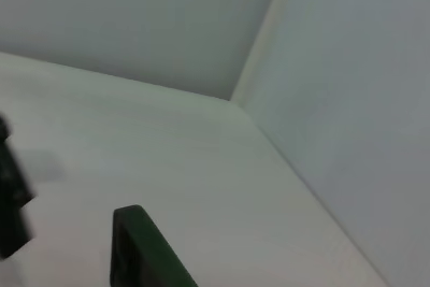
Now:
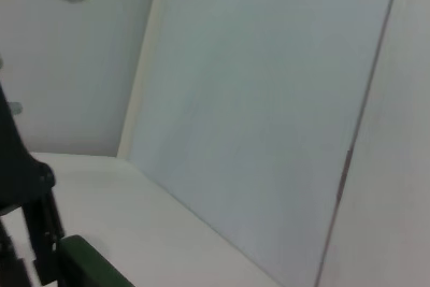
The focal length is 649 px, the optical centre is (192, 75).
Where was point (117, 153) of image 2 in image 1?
[231, 96]
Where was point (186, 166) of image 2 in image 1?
[302, 127]
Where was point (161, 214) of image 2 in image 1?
[266, 175]
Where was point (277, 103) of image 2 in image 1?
[425, 82]
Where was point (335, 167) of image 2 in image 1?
out of view
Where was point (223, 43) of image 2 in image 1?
out of view
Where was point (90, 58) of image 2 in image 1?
out of view
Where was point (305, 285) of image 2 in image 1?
out of view
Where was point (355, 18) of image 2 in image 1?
out of view
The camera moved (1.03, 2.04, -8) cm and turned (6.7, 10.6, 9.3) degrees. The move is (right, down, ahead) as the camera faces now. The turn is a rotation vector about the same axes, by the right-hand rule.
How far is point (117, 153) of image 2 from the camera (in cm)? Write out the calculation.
In image 1: (231, 96)
Lens distortion: small
Corrected for the turn = (231, 96) rotated by (-6.7, -10.6, -9.3) degrees = (120, 176)
Disparity in y = 176 - 153 = 23 px
Pixels from centre = 176 - 75 = 101 px
Depth = (focal length * move down - pixels from centre * move ahead) / disparity = (649 * 2.04 - 101 * (-8)) / 23 = (1323.96 - (-808)) / 23 = 2131.96 / 23 = 92.7 cm
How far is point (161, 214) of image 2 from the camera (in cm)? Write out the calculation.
In image 1: (266, 175)
Lens distortion: small
Corrected for the turn = (266, 175) rotated by (-6.7, -10.6, -9.3) degrees = (168, 250)
Disparity in y = 250 - 214 = 36 px
Pixels from centre = 250 - 75 = 175 px
Depth = (focal length * move down - pixels from centre * move ahead) / disparity = (649 * 2.04 - 175 * (-8)) / 36 = (1323.96 - (-1400)) / 36 = 2723.96 / 36 = 75.7 cm
